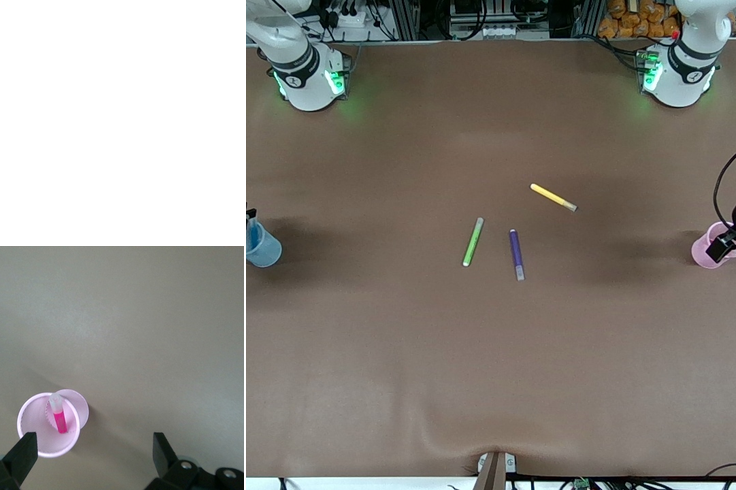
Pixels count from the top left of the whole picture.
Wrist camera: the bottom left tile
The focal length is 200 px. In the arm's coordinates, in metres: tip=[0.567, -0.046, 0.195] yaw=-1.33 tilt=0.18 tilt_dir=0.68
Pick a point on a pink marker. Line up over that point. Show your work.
Pink marker: pixel (59, 418)
Going straight down, the gripper lands at: (111, 412)
Error right in the picture ≈ -0.071 m
Error up in the picture ≈ 0.002 m
Picture right, in the arm's axes = (cos(yaw), sin(yaw)) = (cos(-1.33), sin(-1.33)) = (0.238, -0.971)
Picture up, in the arm's axes = (-sin(yaw), cos(yaw)) = (0.971, 0.238)
Move = error right * picture right + error up * picture up = -0.071 * (0.238, -0.971) + 0.002 * (0.971, 0.238) = (-0.015, 0.069) m
Target = tip + move = (0.567, -0.046) + (-0.015, 0.069) = (0.552, 0.023) m
Length of the move = sqrt((-0.015)^2 + 0.069^2) = 0.071 m
Lined up before the move (within 0.02 m)? 0.071 >= 0.02, so no
